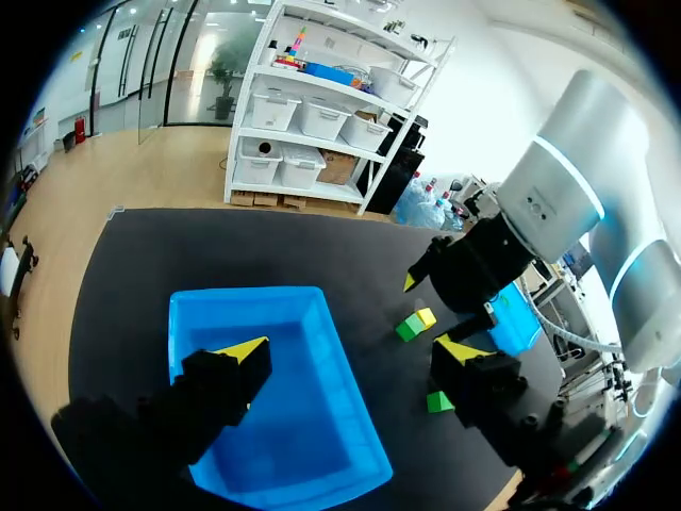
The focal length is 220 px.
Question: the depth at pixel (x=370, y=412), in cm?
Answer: It's 23.9 centimeters away.

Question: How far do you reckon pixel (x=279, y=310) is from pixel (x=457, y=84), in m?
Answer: They're about 2.554 meters apart.

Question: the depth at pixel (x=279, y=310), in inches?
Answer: 10.0 inches or so.

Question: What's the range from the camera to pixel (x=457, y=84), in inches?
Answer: It's roughly 61.7 inches from the lens.

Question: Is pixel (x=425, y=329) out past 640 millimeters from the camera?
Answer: nope

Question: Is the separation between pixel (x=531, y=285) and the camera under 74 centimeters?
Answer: nope

